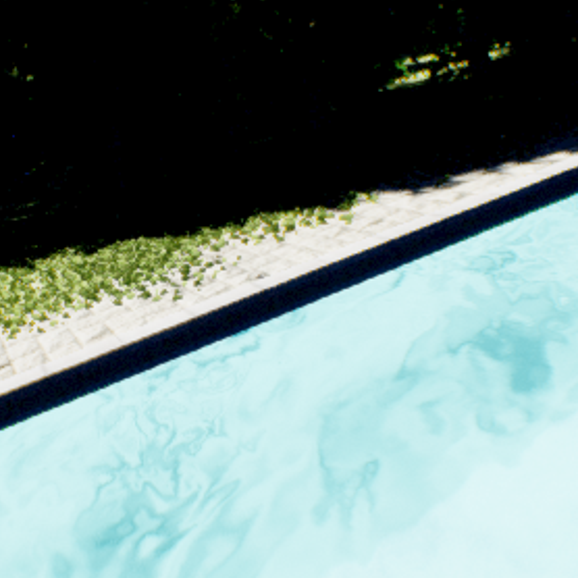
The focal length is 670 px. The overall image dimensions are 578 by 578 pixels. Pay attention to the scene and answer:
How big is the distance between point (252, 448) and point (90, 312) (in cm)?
251

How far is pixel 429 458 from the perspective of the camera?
28.1ft

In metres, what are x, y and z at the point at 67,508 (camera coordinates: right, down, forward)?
(-2.36, 2.34, 6.78)

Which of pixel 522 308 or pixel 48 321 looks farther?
pixel 522 308

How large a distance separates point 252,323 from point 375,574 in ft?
9.19

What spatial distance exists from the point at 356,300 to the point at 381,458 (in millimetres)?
2072

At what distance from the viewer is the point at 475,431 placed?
29.1 ft

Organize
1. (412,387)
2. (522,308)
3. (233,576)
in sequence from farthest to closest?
1. (522,308)
2. (412,387)
3. (233,576)

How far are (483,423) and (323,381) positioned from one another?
2192mm

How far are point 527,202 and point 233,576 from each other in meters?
5.77

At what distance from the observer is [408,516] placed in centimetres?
774

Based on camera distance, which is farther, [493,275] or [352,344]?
[493,275]

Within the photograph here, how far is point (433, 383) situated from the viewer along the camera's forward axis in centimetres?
903

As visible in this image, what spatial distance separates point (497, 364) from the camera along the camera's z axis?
9.53 m

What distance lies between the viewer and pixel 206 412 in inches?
292

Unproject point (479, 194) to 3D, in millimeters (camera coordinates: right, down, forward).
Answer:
(2269, -1198, 9040)

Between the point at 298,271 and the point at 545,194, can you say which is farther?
the point at 545,194

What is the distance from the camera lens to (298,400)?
8.02 meters

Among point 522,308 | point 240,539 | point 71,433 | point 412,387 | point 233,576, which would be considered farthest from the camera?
point 522,308

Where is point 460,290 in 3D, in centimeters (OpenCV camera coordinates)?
(201, 0, 891)

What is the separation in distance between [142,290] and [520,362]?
5137mm

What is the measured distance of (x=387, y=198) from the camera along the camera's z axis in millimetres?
9917

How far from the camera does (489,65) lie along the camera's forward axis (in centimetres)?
1977
